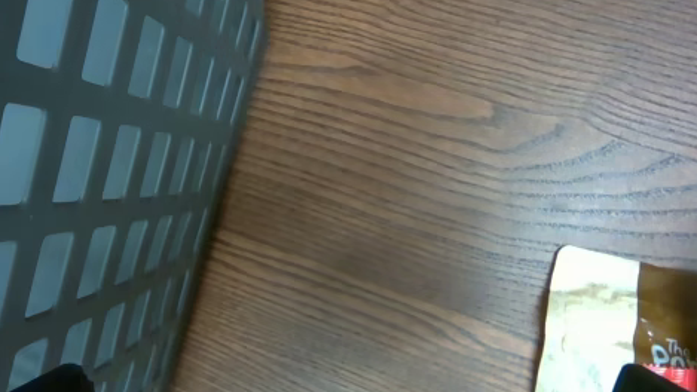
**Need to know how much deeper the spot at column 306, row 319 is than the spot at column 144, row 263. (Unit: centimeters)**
The range offset of the spot at column 306, row 319 beyond the spot at column 144, row 263 is 9.2cm.

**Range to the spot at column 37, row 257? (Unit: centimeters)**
The spot at column 37, row 257 appears at a camera distance of 13.1cm.

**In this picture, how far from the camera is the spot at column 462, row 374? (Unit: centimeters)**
The spot at column 462, row 374 is at a depth of 28.2cm.

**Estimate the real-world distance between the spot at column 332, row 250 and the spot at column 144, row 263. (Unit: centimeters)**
The spot at column 332, row 250 and the spot at column 144, row 263 sit about 11.8cm from each other.

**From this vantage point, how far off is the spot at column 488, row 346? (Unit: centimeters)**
The camera depth at the spot at column 488, row 346 is 27.9cm.

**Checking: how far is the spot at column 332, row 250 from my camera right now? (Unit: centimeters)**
From the viewpoint of this photo, the spot at column 332, row 250 is 29.5cm away.

